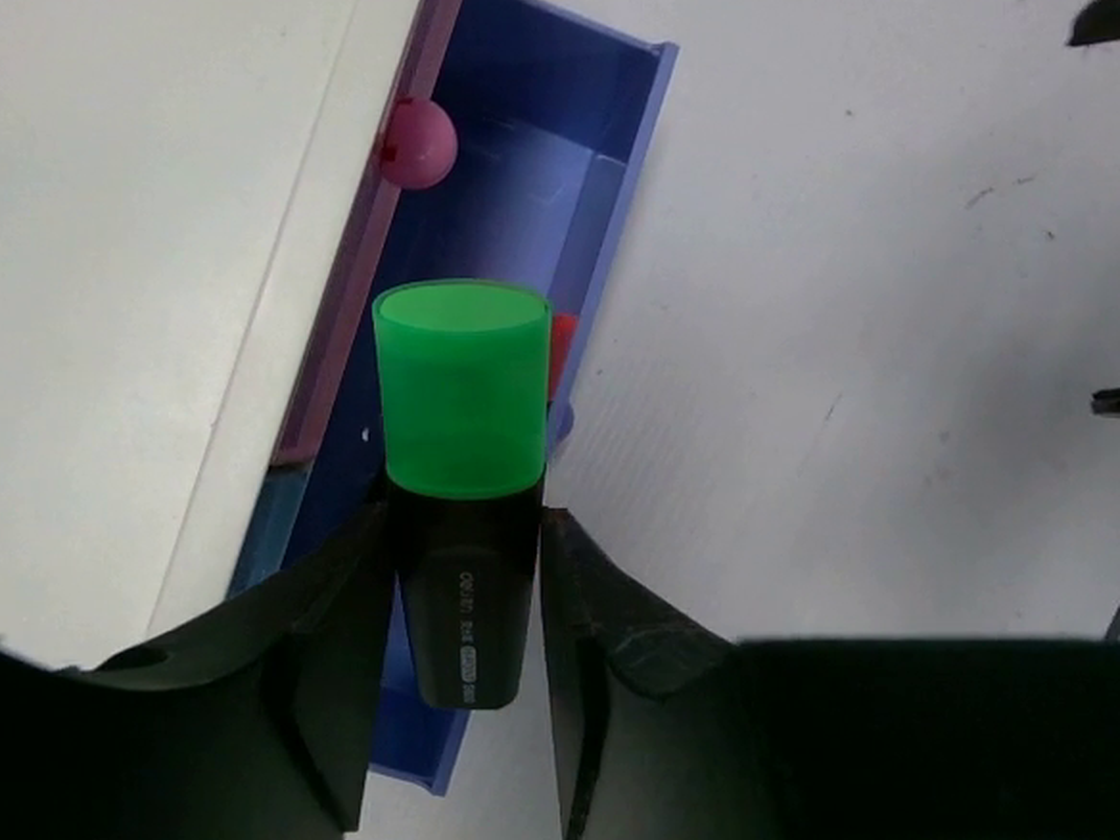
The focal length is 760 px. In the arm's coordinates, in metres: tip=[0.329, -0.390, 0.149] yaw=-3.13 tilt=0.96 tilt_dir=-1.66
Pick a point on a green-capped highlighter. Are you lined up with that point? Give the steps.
Green-capped highlighter: pixel (461, 344)
Spot straight below the gripper: (464, 523)
Gap right in the picture ≈ -0.005 m
Gap up in the picture ≈ 0.027 m
Picture right, in the arm's axes = (cos(yaw), sin(yaw)) = (cos(-3.13), sin(-3.13)) = (-1.000, -0.012)
Picture up, in the arm's axes = (-sin(yaw), cos(yaw)) = (0.012, -1.000)
Move = gap right · picture right + gap up · picture up = -0.005 · (-1.000, -0.012) + 0.027 · (0.012, -1.000) = (0.005, -0.027) m
Goal = tip + move = (0.329, -0.390) + (0.005, -0.027) = (0.334, -0.417) m
Distance to move = √(0.005² + (-0.027)²) = 0.027 m
Lined up (within 0.02 m)? 0.027 ≥ 0.02, so no
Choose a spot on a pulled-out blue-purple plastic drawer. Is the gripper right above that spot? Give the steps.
Pulled-out blue-purple plastic drawer: pixel (551, 96)
Spot straight below the gripper: (464, 523)
Gap right in the picture ≈ 0.041 m
Gap up in the picture ≈ 0.146 m
Picture right, in the arm's axes = (cos(yaw), sin(yaw)) = (cos(-3.13), sin(-3.13)) = (-1.000, -0.012)
Picture up, in the arm's axes = (-sin(yaw), cos(yaw)) = (0.012, -1.000)
Move = gap right · picture right + gap up · picture up = 0.041 · (-1.000, -0.012) + 0.146 · (0.012, -1.000) = (-0.039, -0.146) m
Goal = tip + move = (0.329, -0.390) + (-0.039, -0.146) = (0.290, -0.536) m
Distance to move = √((-0.039)² + (-0.146)²) = 0.151 m
Lined up (within 0.02 m)? 0.151 ≥ 0.02, so no
